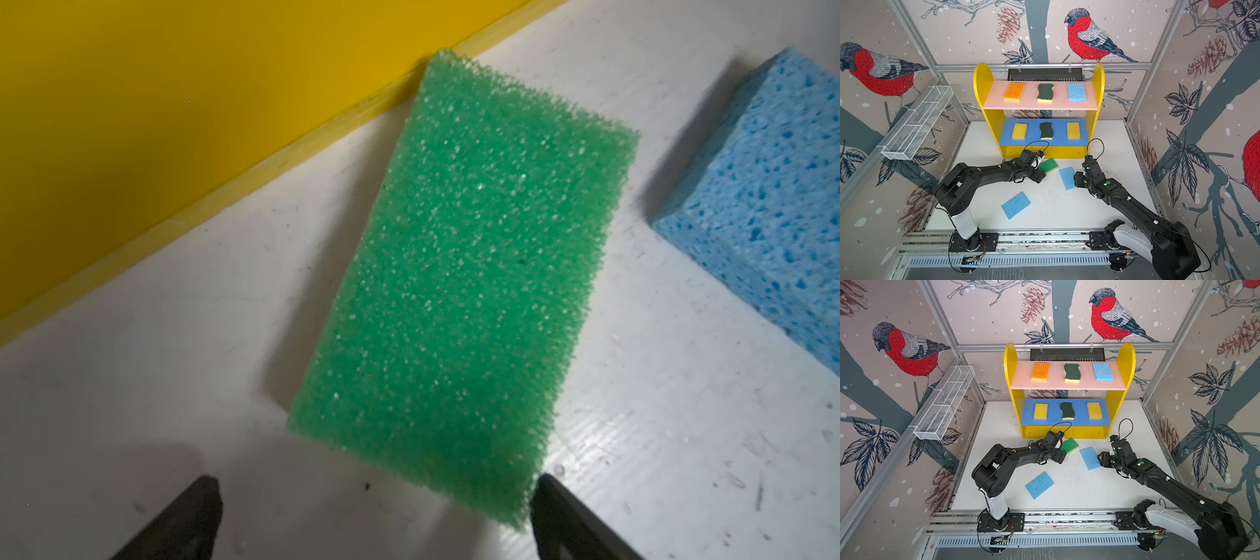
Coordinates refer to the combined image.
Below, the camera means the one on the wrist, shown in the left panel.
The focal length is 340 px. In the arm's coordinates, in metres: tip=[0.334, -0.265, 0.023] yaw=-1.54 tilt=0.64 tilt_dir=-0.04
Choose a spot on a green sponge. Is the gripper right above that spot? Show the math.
Green sponge: at (458, 283)
Going straight down, the gripper lands at: (367, 477)
Offset right in the image: about 0.025 m
Offset up in the image: about 0.053 m
Image right, in the arm's axes = (cos(yaw), sin(yaw)) = (cos(-1.54), sin(-1.54)) = (0.031, -1.000)
Image up, in the arm's axes = (-sin(yaw), cos(yaw)) = (1.000, 0.031)
Move = offset right * image right + offset up * image up = 0.025 * (0.031, -1.000) + 0.053 * (1.000, 0.031) = (0.054, -0.023) m
Goal = tip + move = (0.334, -0.265) + (0.054, -0.023) = (0.388, -0.288) m
Distance to move = sqrt(0.054^2 + (-0.023)^2) = 0.059 m
Lined up (within 0.02 m)? 0.059 >= 0.02, so no
